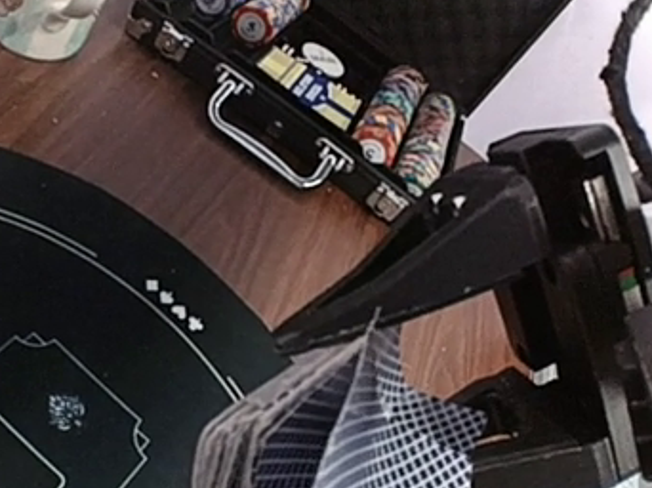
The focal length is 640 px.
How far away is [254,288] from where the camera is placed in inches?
15.44

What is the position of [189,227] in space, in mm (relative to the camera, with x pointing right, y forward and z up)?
(-84, 391, 10)

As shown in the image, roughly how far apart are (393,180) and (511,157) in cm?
31.9

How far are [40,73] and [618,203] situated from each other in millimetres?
378

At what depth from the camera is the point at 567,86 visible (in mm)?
676

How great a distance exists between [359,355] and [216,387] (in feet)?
0.640

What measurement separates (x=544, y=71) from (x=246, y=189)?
409mm

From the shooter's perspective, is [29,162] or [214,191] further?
[214,191]

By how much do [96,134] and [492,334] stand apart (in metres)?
0.341

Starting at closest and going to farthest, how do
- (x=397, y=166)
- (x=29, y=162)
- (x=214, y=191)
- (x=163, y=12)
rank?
(x=29, y=162) < (x=214, y=191) < (x=163, y=12) < (x=397, y=166)

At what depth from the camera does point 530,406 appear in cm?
18.7

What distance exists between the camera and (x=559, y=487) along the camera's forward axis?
162mm

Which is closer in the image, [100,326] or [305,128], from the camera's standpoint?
[100,326]

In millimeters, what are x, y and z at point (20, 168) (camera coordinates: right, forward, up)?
(-175, 339, 45)

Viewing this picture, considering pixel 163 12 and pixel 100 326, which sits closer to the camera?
pixel 100 326

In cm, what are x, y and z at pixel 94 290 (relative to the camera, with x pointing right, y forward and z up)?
(-12.2, 32.2, -2.4)

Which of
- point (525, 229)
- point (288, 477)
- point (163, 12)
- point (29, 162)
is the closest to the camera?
point (288, 477)

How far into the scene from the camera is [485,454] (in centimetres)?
16.7

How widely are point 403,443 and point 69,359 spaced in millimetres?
202

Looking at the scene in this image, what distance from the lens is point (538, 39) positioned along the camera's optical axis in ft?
2.163

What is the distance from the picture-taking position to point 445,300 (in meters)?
0.157

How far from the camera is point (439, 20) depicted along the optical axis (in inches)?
24.71

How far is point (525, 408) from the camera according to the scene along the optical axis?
0.610 ft
